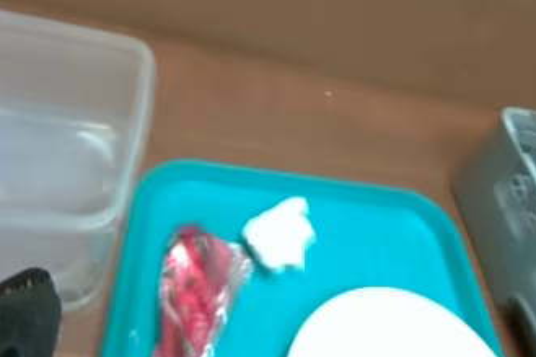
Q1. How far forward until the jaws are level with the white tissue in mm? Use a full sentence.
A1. The approach-axis offset between the TCP and the white tissue is 273 millimetres.

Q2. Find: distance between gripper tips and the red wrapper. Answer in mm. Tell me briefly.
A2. Distance from the fingertips to the red wrapper: 321 millimetres.

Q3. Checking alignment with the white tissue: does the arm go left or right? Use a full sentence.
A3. To bring the tool in line with the white tissue, nudge it left.

